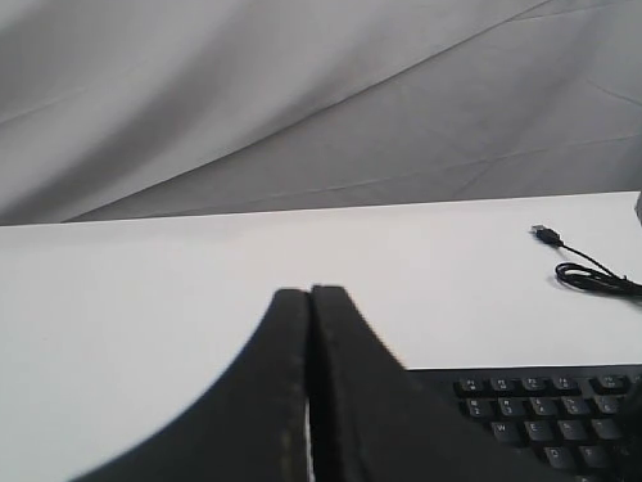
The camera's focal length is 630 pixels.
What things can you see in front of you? I can see a white table, a black keyboard, a black USB cable, a grey cloth backdrop and the dark gripper fingers.
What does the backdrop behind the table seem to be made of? Grey fabric.
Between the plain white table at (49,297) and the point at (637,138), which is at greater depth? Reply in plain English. The point at (637,138), it's more distant.
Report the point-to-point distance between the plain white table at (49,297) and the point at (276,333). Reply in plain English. Roughly 394 millimetres.
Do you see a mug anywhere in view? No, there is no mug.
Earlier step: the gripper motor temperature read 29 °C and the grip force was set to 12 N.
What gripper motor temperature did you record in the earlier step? The gripper motor temperature I recorded was 29 °C.
